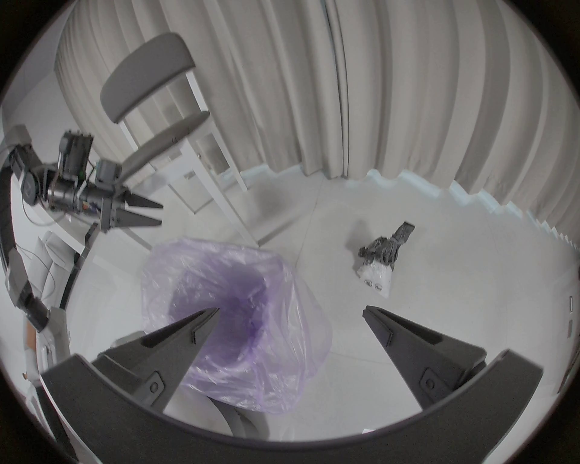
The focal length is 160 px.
<question>Seen from the camera, which is farther off, point (x=200, y=170) or point (x=416, y=283)?</question>
<answer>Of point (x=200, y=170) and point (x=416, y=283), the more distant from the viewpoint is point (x=416, y=283).</answer>
<question>For this image, is the camera closer to point (x=418, y=294) or not, when compared with point (x=163, y=169)?</question>
<answer>No.</answer>
<question>What's the distance to point (x=333, y=307) from the camera position?</question>
<answer>Point (x=333, y=307) lies at roughly 15.8 inches from the camera.</answer>
<question>Compute the depth of point (x=379, y=213) in camera coordinates.</question>
<answer>Along the camera's viewing axis, point (x=379, y=213) is 21.3 inches out.</answer>
<question>Need depth of point (x=159, y=233) from the camera.</question>
<answer>The image puts point (x=159, y=233) at a depth of 31.4 inches.</answer>
